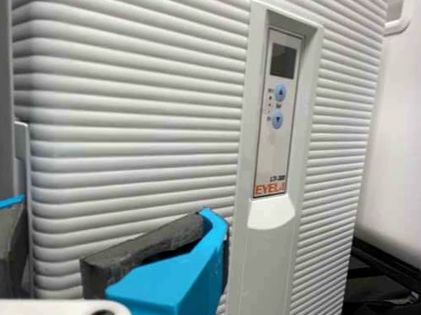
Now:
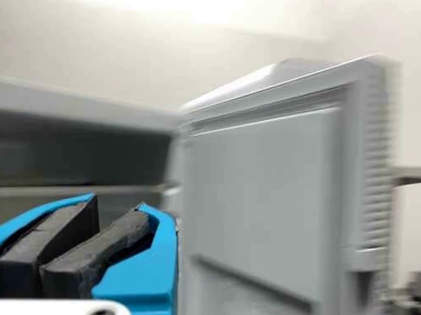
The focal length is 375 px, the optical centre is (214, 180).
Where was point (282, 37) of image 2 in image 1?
out of view
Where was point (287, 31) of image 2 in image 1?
out of view
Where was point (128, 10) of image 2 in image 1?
out of view
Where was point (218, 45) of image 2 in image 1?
out of view
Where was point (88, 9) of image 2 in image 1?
out of view
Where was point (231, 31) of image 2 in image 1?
out of view
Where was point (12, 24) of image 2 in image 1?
out of view
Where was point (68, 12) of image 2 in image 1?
out of view
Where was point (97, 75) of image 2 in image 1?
out of view
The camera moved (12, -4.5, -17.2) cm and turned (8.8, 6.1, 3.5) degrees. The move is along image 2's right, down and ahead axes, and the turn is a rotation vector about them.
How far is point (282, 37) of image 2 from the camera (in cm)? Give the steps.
In image 1: out of view, so can't triangulate
Depth by eye ≈ 127.2 cm
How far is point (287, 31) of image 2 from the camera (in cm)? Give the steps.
In image 1: out of view, so can't triangulate
Depth by eye ≈ 127.9 cm
